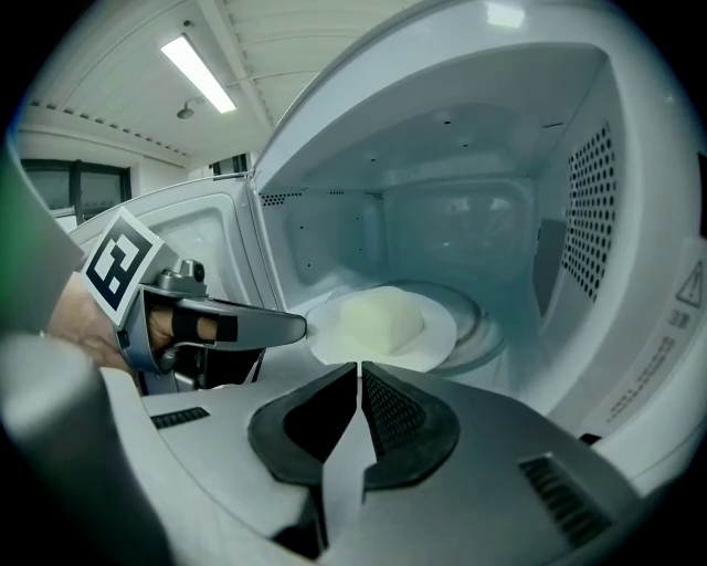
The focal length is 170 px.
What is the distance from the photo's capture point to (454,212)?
0.835 ft

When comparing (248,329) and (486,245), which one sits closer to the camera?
(248,329)

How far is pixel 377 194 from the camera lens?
32.8cm

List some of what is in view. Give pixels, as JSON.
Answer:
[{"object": "glass turntable", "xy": [492, 332]}]

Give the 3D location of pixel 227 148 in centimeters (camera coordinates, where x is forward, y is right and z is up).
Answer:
(218.8, -241.7, 251.3)

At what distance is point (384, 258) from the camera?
0.387 meters

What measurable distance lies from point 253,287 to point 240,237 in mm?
71

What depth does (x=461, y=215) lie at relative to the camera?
248 millimetres

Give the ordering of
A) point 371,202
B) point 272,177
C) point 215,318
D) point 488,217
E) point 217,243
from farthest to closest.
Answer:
point 371,202 > point 488,217 > point 217,243 > point 272,177 > point 215,318

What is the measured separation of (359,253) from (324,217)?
0.386 ft

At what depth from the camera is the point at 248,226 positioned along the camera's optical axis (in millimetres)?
192

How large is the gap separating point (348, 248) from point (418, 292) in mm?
160

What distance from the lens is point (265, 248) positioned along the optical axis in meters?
0.209

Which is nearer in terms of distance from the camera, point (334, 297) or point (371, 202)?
point (334, 297)

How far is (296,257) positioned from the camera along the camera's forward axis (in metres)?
0.246

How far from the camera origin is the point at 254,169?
0.528 ft

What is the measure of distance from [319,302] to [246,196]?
0.612 ft

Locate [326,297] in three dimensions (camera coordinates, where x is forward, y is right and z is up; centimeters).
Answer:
(27.8, -4.8, -2.8)
